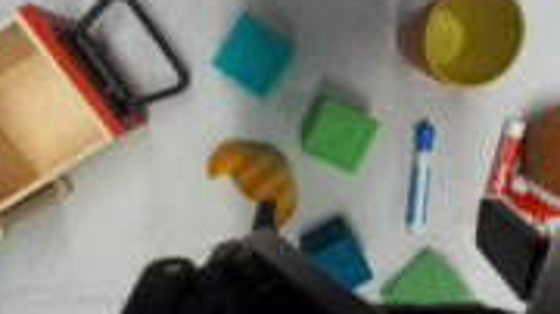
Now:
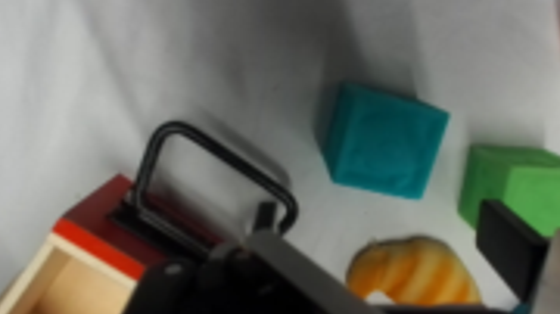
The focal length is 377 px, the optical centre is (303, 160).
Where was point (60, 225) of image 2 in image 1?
[24, 9]
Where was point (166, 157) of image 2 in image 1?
[110, 17]
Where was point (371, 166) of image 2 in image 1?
[238, 63]
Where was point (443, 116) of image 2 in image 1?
[291, 48]
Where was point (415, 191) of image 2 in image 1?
[263, 92]
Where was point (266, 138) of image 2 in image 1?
[184, 34]
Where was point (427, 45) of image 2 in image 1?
[310, 14]
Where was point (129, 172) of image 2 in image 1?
[81, 21]
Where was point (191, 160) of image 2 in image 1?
[128, 29]
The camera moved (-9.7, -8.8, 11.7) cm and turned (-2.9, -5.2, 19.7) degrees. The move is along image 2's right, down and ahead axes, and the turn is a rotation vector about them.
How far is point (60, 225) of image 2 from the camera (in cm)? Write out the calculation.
Match in image 1: (24, 9)
Lens distortion: small
Corrected for the turn = (24, 9) rotated by (2.9, 5.2, -19.7) degrees = (35, 90)
Parallax in y = 90 - 225 = -135 px
Pixels from centre = 90 - 160 = -70 px
Depth = (focal length * move down - pixels from centre * move ahead) / parallax = (377 * (-8.8) - (-70) * 11.7) / (-135) = (-3317.6 - (-819)) / (-135) = -2498.6 / (-135) = 18.5 cm
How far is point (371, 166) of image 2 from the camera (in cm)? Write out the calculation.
Match in image 1: (238, 63)
Lens distortion: small
Corrected for the turn = (238, 63) rotated by (2.9, 5.2, -19.7) degrees = (240, 66)
Parallax in x = 240 - 371 = -131 px
Pixels from centre = 240 - 303 = -63 px
Depth = (focal length * move right - pixels from centre * move ahead) / parallax = (377 * (-9.7) - (-63) * 11.7) / (-131) = (-3656.9 - (-737.1)) / (-131) = -2919.8 / (-131) = 22.3 cm
